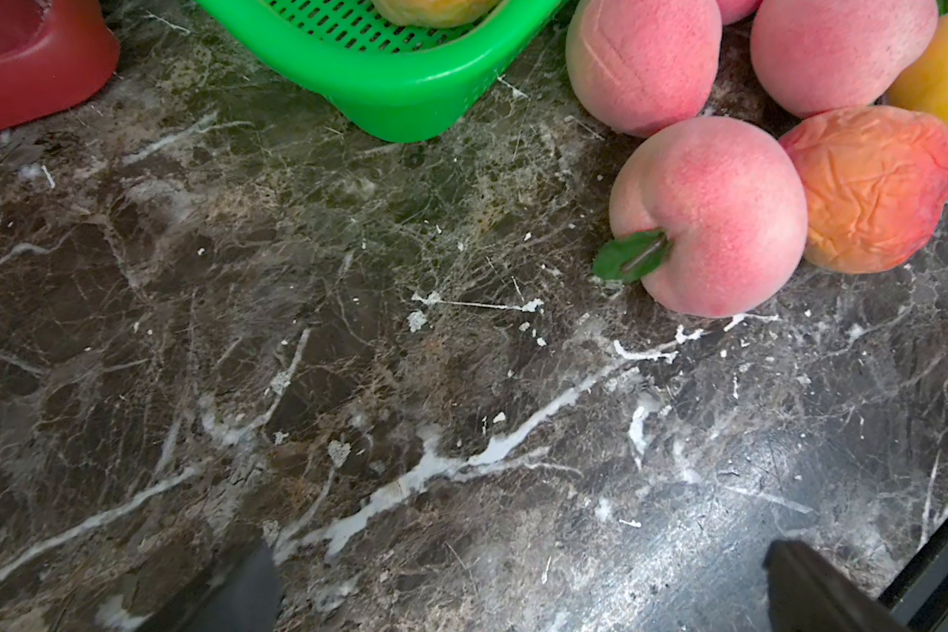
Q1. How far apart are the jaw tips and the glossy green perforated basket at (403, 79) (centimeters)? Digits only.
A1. 13.5

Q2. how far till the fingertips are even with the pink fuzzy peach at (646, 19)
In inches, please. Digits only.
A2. 7.2

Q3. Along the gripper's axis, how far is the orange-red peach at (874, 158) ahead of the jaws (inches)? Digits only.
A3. 6.1

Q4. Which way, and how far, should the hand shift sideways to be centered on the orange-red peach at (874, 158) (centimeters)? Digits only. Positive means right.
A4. 15.4

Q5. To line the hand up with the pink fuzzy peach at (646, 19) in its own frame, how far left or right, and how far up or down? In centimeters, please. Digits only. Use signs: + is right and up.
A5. [5.7, 8.0]

